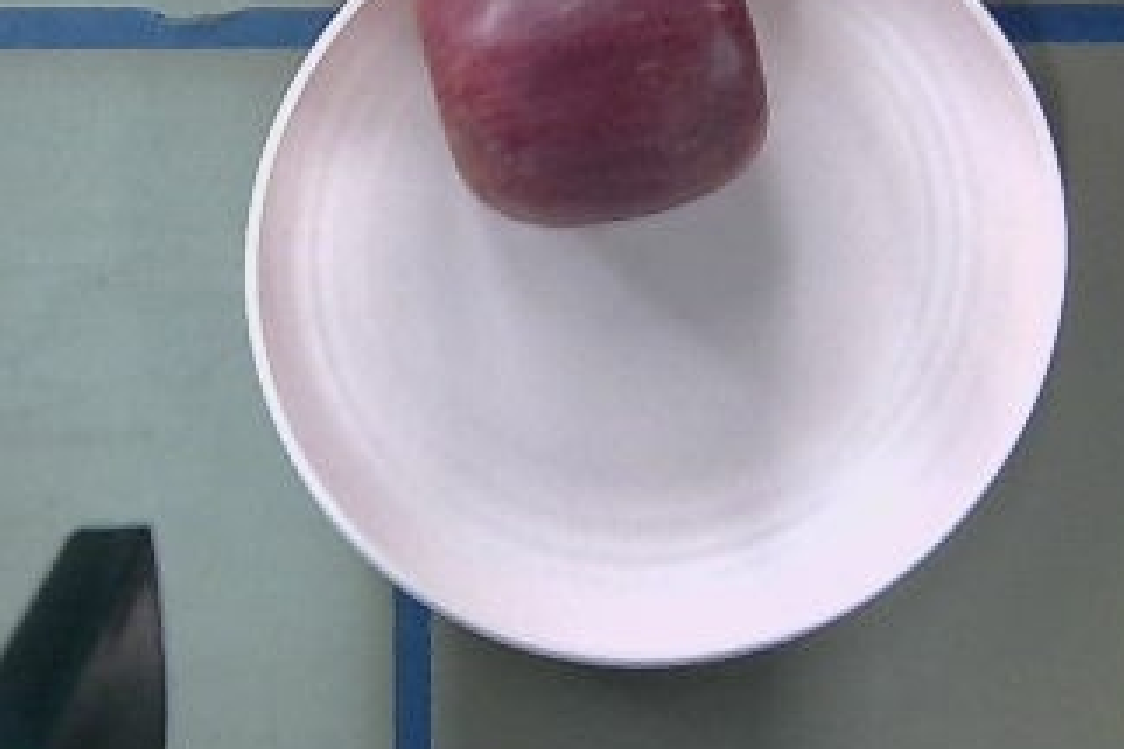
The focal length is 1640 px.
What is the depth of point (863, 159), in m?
0.414
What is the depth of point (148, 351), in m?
0.422
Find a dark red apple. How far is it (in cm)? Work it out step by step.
Location: (583, 19)
Edge pixels: (437, 89), (748, 7)
Size in the image = √((748 - 437)² + (89 - 7)²) = 322 px
True size ≈ 6.6 cm
Depth = focal length × true size / size in the image = 1640 × 6.6 / 322 = 33.6 cm
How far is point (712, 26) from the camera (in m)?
0.329
